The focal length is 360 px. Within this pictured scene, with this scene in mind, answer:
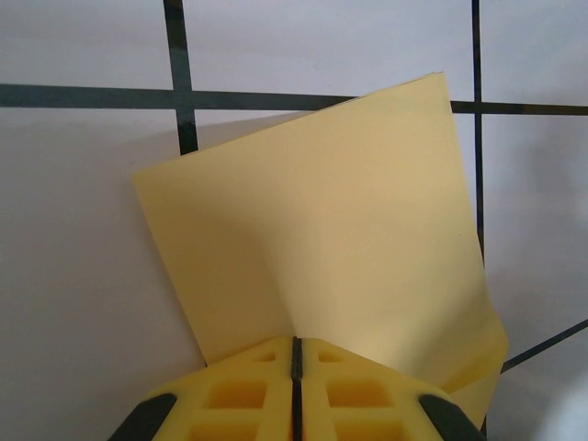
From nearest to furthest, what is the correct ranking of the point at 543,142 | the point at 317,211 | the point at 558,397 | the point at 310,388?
the point at 310,388, the point at 317,211, the point at 543,142, the point at 558,397

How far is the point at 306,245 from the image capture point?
95 mm

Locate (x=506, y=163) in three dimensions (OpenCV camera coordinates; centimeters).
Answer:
(8.0, -2.2, 13.4)

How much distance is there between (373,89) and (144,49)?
60mm

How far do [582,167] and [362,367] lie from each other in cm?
15.5

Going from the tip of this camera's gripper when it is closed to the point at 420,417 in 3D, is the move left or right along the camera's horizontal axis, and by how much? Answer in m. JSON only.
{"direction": "right", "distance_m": 0.019}

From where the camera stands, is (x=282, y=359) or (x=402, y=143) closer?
(x=282, y=359)

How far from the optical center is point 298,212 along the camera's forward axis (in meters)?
0.093

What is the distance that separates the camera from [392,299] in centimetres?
11.1

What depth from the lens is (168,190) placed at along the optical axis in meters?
0.077

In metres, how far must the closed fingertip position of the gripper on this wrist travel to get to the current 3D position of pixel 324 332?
0.010

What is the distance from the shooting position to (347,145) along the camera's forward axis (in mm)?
98

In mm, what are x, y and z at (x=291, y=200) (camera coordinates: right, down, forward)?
(0, -5, 92)

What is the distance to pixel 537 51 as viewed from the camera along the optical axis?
139 millimetres

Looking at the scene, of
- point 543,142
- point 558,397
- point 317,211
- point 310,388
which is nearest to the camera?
point 310,388

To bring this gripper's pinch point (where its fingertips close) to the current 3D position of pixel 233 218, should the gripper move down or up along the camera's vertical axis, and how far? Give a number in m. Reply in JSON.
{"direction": "up", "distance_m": 0.035}

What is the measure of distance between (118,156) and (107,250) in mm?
19

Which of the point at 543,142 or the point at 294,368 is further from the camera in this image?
the point at 543,142

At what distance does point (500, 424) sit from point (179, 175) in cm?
15.7

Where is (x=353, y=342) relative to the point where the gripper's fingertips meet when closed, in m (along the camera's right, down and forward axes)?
(0.016, 0.000, 0.011)

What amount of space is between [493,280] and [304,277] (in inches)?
3.29

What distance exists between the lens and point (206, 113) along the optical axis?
0.080 metres

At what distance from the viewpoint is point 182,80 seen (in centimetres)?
7.7

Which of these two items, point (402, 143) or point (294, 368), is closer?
point (294, 368)

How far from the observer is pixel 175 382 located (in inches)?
2.69

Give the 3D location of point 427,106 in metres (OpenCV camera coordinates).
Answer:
(0.042, -0.036, 0.112)
